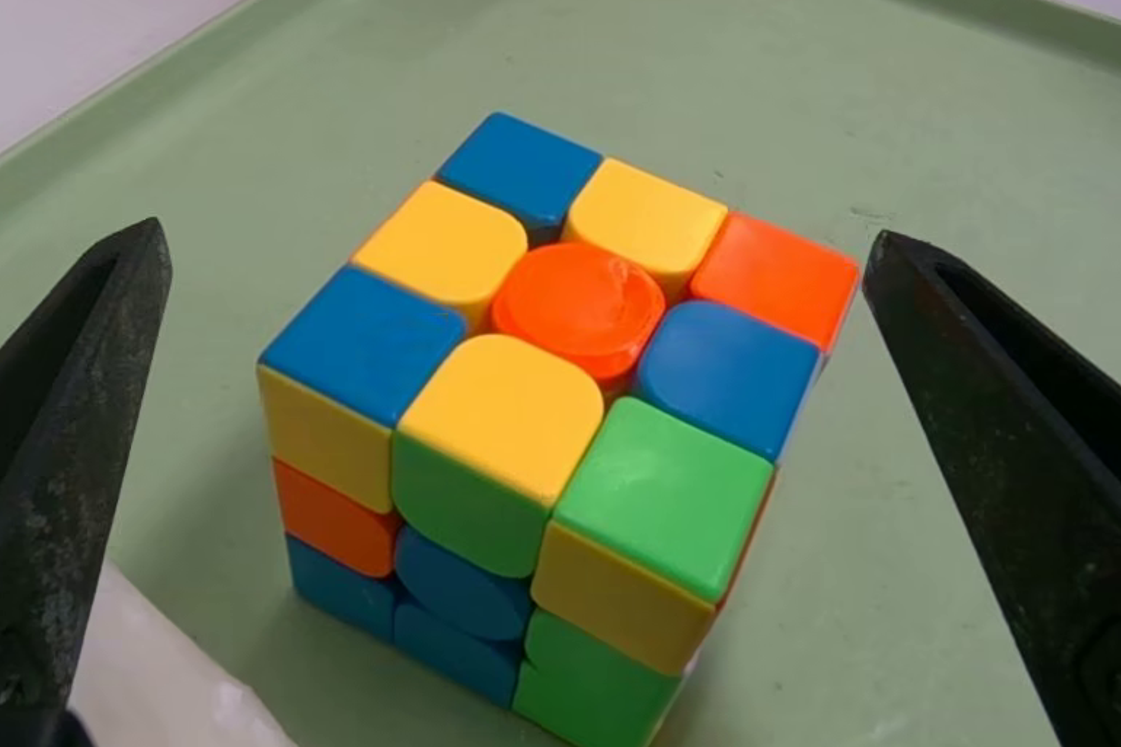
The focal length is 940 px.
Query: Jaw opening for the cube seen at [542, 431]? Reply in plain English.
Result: 5.4 cm wide.
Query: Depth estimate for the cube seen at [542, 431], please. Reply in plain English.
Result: Around 9.8 cm.
